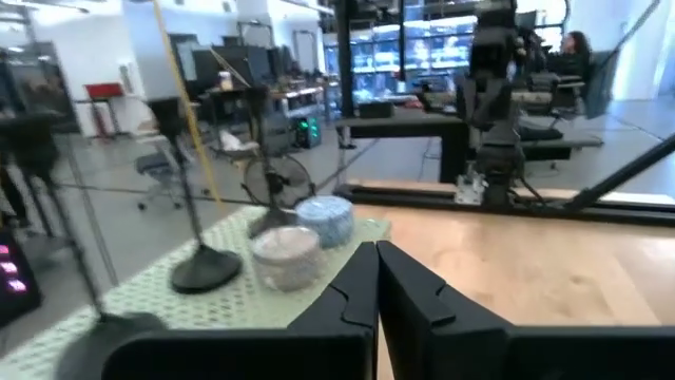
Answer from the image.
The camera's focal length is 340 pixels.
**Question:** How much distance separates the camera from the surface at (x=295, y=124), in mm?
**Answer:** Roughly 5152 mm from the viewpoint.

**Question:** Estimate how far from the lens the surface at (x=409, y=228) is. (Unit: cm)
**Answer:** Roughly 68.9 cm from the viewpoint.

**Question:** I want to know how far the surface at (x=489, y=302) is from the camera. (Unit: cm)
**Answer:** Its depth is about 46.5 cm.

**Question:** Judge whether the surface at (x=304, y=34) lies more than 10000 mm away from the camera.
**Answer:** Nope

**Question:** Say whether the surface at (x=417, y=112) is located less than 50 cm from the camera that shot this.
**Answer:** Nope

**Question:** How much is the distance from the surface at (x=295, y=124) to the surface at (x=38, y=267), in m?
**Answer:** Straight line: 3.502 m.

